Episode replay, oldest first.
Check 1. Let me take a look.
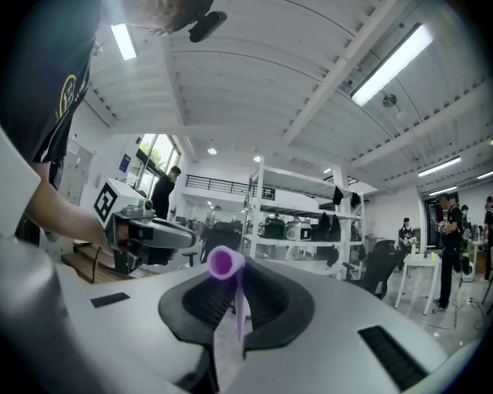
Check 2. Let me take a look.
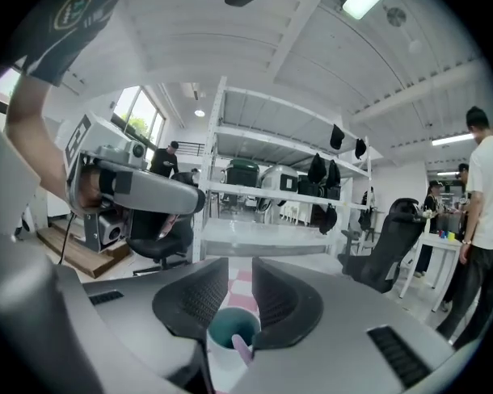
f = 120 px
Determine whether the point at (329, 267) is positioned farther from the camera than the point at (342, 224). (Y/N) N
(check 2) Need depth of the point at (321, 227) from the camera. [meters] Approximately 1.04 m.
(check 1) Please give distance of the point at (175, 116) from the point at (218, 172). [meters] 5.08 m
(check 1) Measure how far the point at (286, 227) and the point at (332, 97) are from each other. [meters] Estimated: 1.93 m.
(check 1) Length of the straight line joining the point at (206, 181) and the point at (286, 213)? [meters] approx 5.87 m
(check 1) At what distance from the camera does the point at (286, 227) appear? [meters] Depth: 1.60 m.
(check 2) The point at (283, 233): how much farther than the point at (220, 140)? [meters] Roughly 0.21 m.
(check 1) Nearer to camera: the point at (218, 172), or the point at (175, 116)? The closer one is the point at (175, 116).
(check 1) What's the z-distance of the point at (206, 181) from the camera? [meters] Estimated at 6.87 m.
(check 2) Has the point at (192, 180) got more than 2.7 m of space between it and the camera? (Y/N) N
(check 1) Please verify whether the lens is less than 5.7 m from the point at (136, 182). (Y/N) Y
